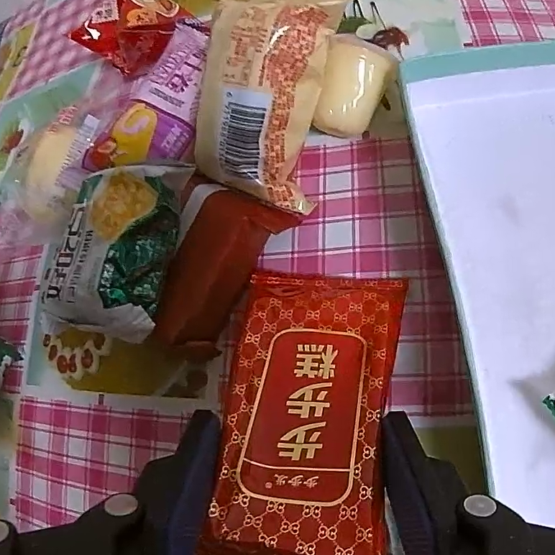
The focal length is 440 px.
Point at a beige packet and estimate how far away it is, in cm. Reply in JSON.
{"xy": [265, 86], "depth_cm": 15.2}
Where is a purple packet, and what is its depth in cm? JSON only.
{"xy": [157, 108], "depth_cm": 18.5}
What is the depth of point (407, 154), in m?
0.19
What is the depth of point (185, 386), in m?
0.18
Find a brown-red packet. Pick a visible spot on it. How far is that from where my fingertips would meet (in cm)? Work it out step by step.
Where the fingertips would meet: at (298, 426), depth ≈ 12.9 cm
Brown-red packet: at (215, 267), depth ≈ 16.6 cm
Forward = object depth - fingertip depth = 16.6 - 12.9 = 3.7 cm
Right of the fingertips ≈ -3.1 cm
Down from the fingertips ≈ -5.1 cm
Straight-line distance = √(forward² + right² + down²) = √(3.7² + (-3.1)² + (-5.1)²) = 7.0 cm
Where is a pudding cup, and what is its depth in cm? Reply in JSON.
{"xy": [354, 82], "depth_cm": 17.0}
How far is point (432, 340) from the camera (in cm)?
16.3
